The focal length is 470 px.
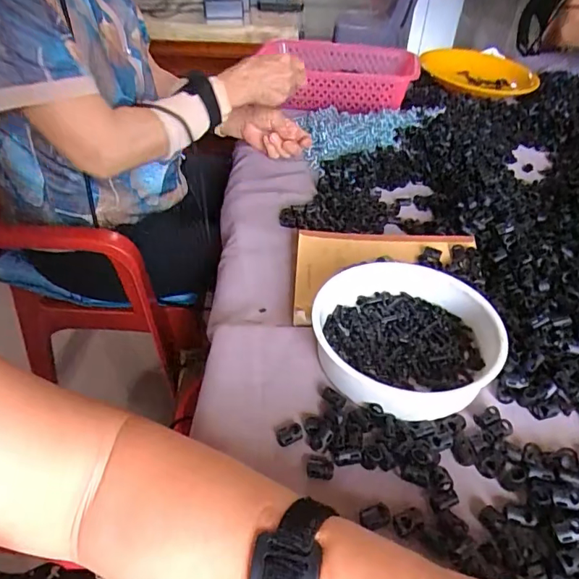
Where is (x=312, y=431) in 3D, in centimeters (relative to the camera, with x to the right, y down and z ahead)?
(1.8, 11.2, 37.0)

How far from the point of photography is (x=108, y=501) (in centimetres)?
28.3

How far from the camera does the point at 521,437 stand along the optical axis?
0.374 meters

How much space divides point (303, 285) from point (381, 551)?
29.8 centimetres

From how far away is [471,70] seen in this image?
39.33 inches

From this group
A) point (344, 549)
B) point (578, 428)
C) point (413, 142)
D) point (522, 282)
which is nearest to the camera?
point (344, 549)

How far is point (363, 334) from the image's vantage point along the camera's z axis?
44.2 centimetres

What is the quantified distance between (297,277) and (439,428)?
0.713ft

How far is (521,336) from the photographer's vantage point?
0.428m

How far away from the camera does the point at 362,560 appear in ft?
0.797

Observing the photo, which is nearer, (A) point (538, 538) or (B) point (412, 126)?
(A) point (538, 538)

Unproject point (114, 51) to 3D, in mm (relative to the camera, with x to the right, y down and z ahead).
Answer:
(-253, -345, 682)

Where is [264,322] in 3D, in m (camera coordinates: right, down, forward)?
(-0.025, 0.033, 0.474)

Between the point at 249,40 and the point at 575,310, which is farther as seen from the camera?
the point at 249,40

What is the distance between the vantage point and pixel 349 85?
0.800 metres

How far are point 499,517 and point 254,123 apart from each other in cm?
63.1

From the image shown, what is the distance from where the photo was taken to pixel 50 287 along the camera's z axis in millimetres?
775

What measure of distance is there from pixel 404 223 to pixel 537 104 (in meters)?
0.457

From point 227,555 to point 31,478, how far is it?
0.376ft

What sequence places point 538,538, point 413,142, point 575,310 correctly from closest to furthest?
point 538,538
point 575,310
point 413,142

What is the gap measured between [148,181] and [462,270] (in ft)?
1.549

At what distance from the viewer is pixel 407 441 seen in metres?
0.362

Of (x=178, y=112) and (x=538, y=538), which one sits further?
(x=178, y=112)
